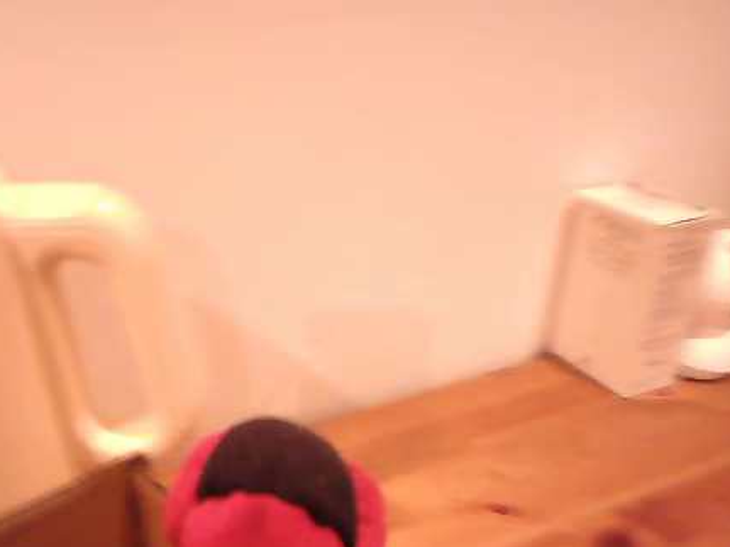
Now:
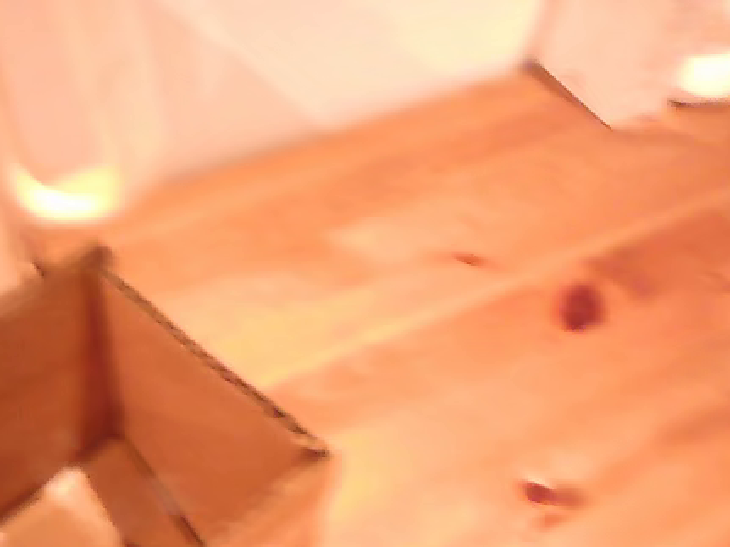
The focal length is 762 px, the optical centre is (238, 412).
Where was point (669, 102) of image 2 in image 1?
[681, 378]
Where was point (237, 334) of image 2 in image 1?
out of view
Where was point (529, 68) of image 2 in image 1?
[543, 356]
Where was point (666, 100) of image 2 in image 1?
[678, 377]
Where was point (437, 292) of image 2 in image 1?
[471, 537]
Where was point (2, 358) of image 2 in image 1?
[49, 543]
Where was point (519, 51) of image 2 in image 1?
[532, 343]
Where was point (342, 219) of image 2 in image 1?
[379, 476]
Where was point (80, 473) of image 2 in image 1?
out of view
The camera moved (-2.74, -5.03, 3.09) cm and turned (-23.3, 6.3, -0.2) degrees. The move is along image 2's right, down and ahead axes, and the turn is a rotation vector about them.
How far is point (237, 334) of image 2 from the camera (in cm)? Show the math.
Match in image 1: out of view, so can't triangulate
Depth by eye ≈ 45.4 cm
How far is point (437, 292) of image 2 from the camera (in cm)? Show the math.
Match in image 1: (471, 537)
Lens distortion: small
Corrected for the turn = (471, 537) rotated by (23.3, -6.3, 0.2) degrees = (384, 223)
Disparity in y = 223 - 292 = -69 px
Pixels from centre = 223 - 412 = -189 px
Depth = (focal length × move down - pixels from centre × move ahead) / disparity = (762 × (-5.03) - (-189) × 3.09) / (-69) = (-3832.86 - (-584.01)) / (-69) = -3248.85 / (-69) = 47.1 cm
